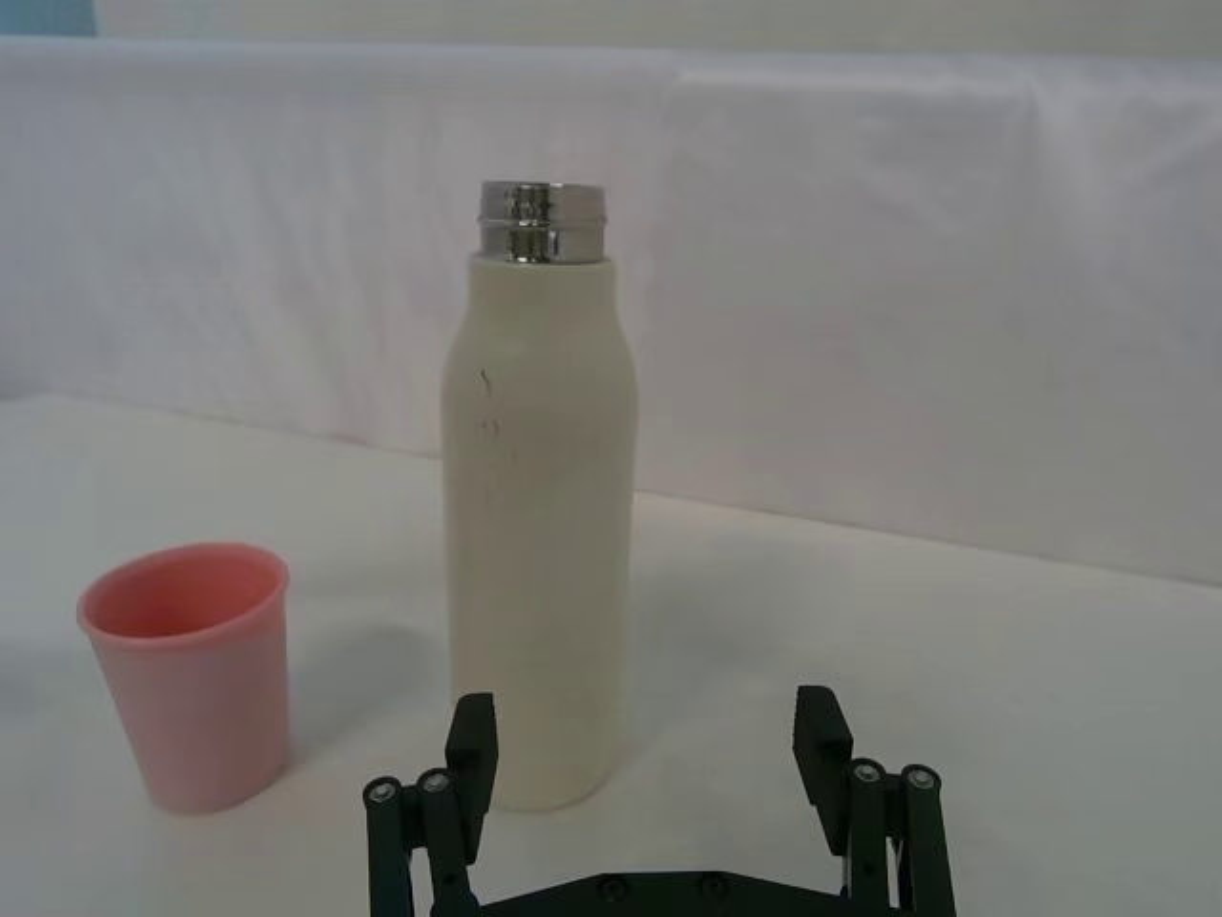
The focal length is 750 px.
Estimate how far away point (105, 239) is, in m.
0.61
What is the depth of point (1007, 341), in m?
0.46
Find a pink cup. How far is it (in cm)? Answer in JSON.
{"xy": [188, 669], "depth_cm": 25.0}
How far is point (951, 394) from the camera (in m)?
0.48
